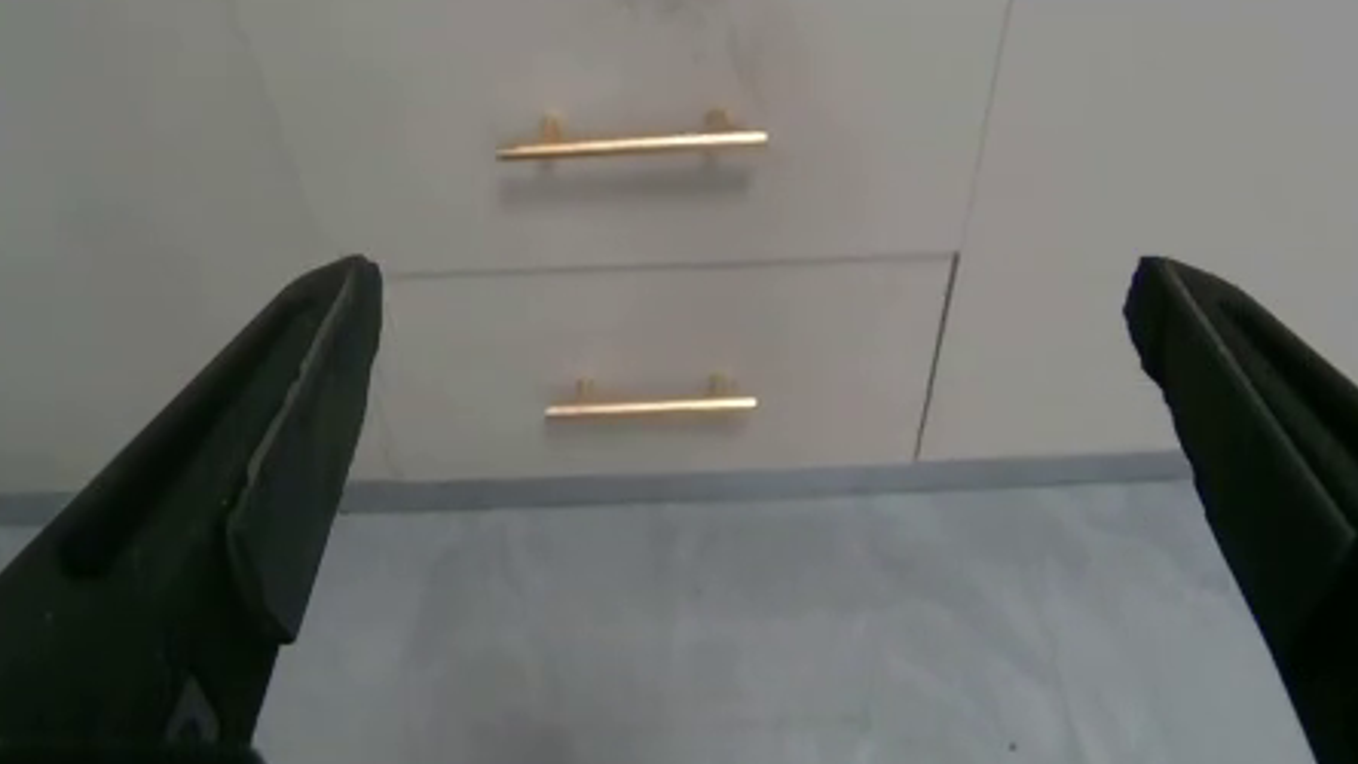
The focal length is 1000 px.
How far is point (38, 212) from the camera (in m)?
0.585
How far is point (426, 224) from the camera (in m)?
0.594
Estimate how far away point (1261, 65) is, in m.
0.535
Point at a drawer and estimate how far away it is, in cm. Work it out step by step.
Position in the image: (808, 22)
Edge pixels: (279, 107), (988, 80)
Span in pixels = sqrt((988 - 279)^2 + (107 - 80)^2) = 710 px
True span ≈ 38.4 cm
Distance from the camera = focal length * true span / span in pixels = 1000 * 38.4 / 710 = 54.1 cm
